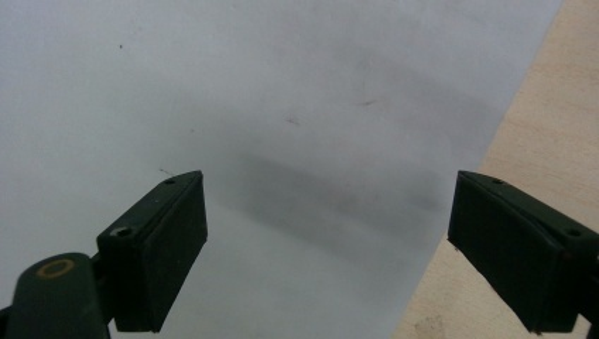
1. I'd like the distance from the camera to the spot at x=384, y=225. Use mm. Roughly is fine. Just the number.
113
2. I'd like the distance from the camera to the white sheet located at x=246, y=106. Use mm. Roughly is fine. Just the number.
114
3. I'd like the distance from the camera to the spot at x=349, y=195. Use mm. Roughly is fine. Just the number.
113
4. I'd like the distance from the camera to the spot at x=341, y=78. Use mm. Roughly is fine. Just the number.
108
